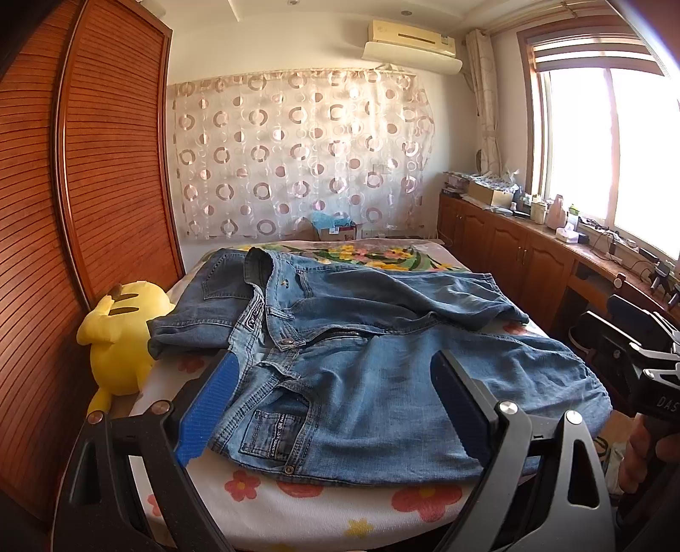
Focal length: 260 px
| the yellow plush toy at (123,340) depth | 0.44 m |
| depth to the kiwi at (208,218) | Not found |
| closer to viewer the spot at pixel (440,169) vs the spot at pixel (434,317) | The spot at pixel (434,317) |
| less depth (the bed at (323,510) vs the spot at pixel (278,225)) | The bed at (323,510) |
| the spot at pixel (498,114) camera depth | 1.53 m |
